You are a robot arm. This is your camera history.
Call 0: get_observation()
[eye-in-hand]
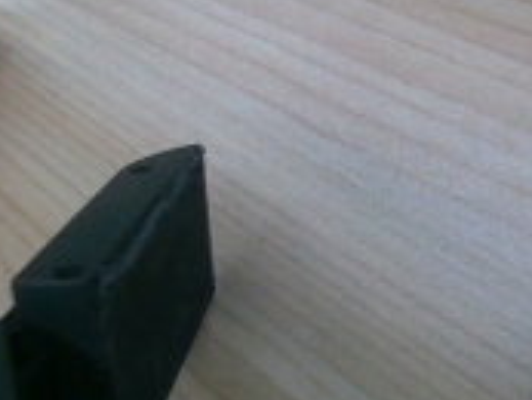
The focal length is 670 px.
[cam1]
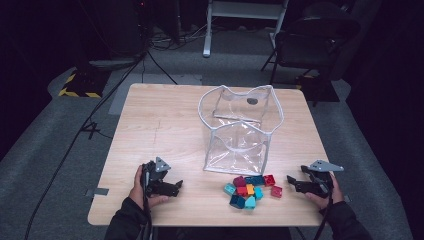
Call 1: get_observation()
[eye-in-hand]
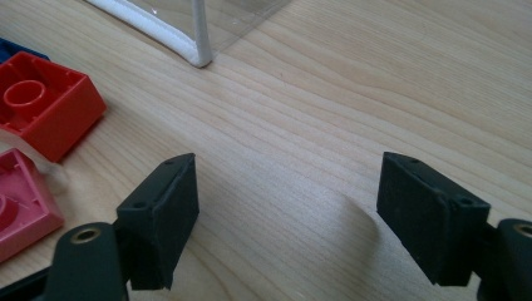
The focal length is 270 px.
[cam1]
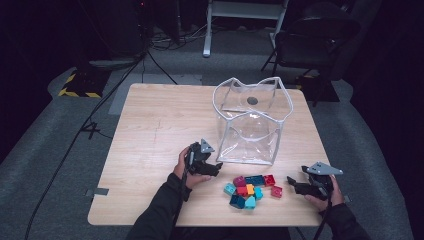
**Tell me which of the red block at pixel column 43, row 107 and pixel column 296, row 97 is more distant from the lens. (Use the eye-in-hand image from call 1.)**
Pixel column 296, row 97.

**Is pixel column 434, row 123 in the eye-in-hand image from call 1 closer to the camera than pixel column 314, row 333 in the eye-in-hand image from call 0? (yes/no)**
No.

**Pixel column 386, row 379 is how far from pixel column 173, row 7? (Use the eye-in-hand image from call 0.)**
81 mm.

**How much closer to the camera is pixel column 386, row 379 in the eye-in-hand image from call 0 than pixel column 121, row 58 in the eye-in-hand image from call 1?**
44 mm.

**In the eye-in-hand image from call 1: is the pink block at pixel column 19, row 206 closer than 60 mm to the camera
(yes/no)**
No.

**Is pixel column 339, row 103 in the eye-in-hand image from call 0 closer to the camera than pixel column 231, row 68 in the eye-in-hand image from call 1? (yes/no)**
Yes.

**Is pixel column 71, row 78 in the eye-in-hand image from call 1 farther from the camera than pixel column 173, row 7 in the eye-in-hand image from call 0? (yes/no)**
No.

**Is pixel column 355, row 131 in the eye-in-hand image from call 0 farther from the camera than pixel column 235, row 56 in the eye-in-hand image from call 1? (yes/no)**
No.

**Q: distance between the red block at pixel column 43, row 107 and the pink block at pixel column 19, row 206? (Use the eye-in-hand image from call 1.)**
36 mm.

